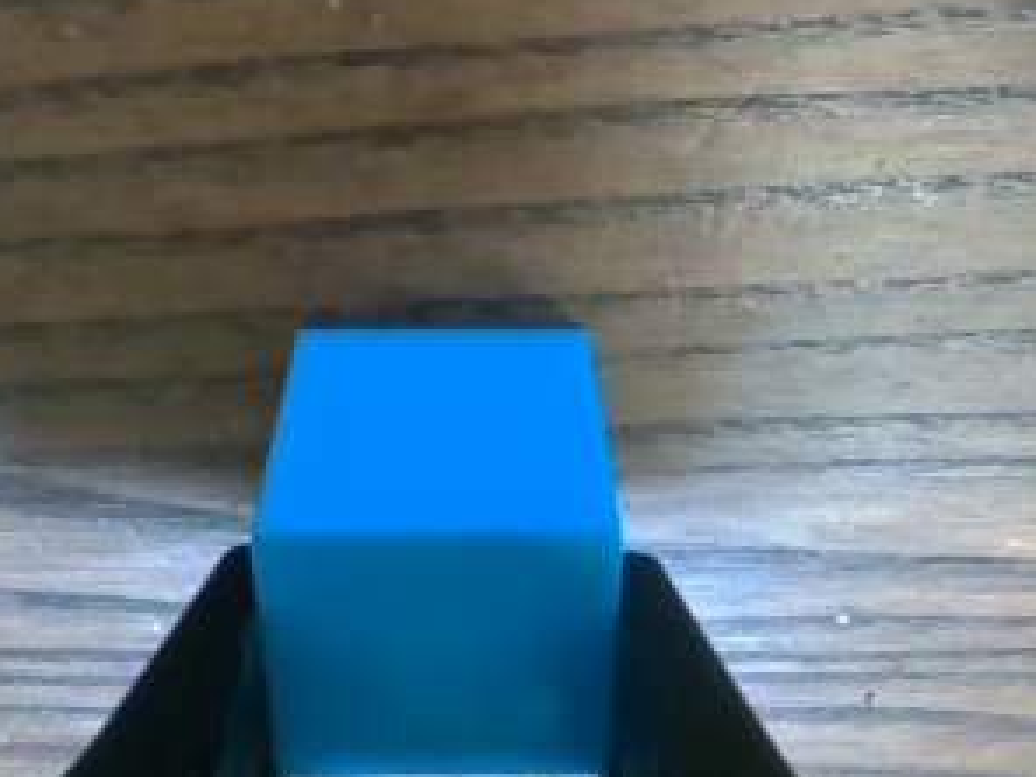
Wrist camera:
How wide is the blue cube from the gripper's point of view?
0.025 m.
